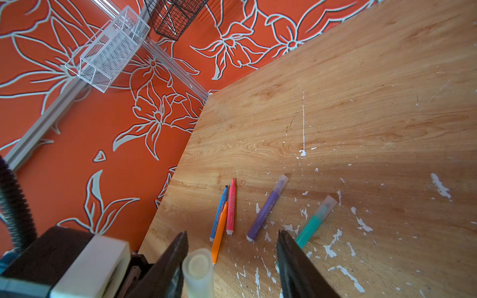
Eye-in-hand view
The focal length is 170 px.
**Seen from the camera, does reaching the pen cap at column 197, row 269 from its right put the hand between the green pen at column 313, row 224 and the pen cap at column 197, row 269?**
yes

**If the purple pen at column 282, row 181 and the pen cap at column 197, row 269 traded places, would the pen cap at column 197, row 269 then be on the left or right of the purple pen at column 282, row 181 in the photo?**
right

**Putting the orange pen at column 222, row 219 and the green pen at column 313, row 224 in a lunchbox without changing their sideways order in the image, on which side does the orange pen at column 222, row 219 end up: left or right?**
left

